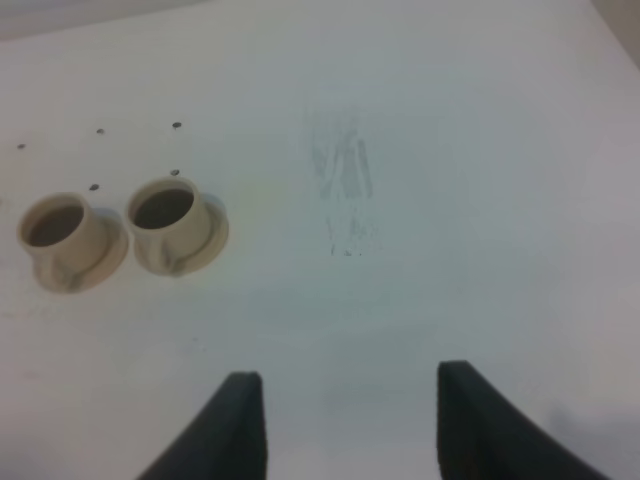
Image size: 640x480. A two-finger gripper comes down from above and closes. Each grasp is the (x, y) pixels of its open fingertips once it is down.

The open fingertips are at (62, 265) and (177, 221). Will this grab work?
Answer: No

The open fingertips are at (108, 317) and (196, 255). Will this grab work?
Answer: No

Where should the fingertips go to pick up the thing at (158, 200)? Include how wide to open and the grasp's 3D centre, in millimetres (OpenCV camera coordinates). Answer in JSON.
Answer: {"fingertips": [[128, 251], [214, 205]], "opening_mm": 72, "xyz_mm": [-114, -10, 466]}

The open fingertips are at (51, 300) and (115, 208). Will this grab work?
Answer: Yes

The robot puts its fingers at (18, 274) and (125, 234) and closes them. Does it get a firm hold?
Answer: Yes

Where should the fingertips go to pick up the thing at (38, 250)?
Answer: [[21, 277], [118, 219]]

